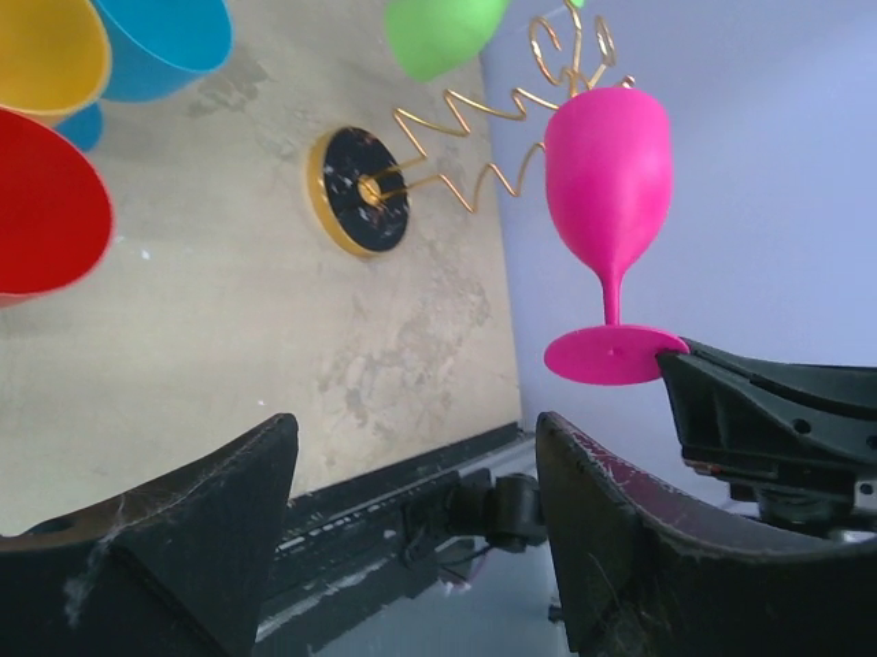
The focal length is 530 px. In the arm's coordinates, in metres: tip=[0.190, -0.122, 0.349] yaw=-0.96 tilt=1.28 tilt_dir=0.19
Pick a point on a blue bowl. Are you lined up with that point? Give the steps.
Blue bowl: at (169, 41)
Where the gripper would land, going straight down: left of the picture
Gap right in the picture ≈ 0.015 m
Gap up in the picture ≈ 0.251 m
Picture right, in the arm's axes = (cos(yaw), sin(yaw)) = (cos(-0.96), sin(-0.96)) = (0.574, -0.819)
Picture up, in the arm's axes = (-sin(yaw), cos(yaw)) = (0.819, 0.574)
Move = gap right × picture right + gap up × picture up = 0.015 × (0.574, -0.819) + 0.251 × (0.819, 0.574) = (0.214, 0.132) m
Target = tip + move = (0.190, -0.122) + (0.214, 0.132) = (0.404, 0.010) m
Length of the move = √(0.214² + 0.132²) = 0.251 m
Lined up (within 0.02 m)? 0.251 ≥ 0.02, so no
